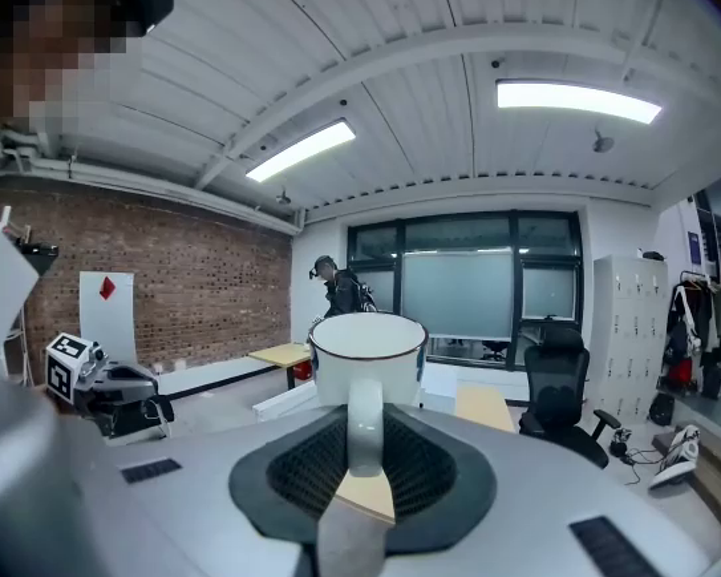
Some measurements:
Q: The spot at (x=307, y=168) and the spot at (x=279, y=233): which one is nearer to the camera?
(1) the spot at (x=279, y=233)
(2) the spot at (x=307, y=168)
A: 2
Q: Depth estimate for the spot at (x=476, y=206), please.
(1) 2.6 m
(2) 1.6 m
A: 1
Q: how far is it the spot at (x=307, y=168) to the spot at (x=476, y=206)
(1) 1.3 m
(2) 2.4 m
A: 2
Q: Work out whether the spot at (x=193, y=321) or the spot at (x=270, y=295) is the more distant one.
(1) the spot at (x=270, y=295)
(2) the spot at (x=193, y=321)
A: 1
